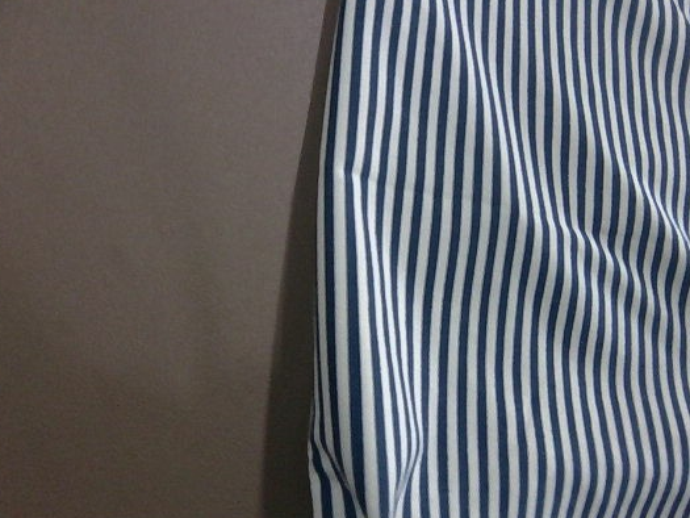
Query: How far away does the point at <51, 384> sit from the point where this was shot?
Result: 15.3 centimetres
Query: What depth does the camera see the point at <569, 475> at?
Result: 22.6 centimetres
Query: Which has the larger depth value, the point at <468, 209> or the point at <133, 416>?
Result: the point at <468, 209>
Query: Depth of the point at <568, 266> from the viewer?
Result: 23.2 centimetres
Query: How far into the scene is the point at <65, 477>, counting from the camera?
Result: 15.2 centimetres
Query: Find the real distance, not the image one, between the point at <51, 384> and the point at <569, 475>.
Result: 17.8 centimetres
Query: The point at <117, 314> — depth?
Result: 16.0 centimetres
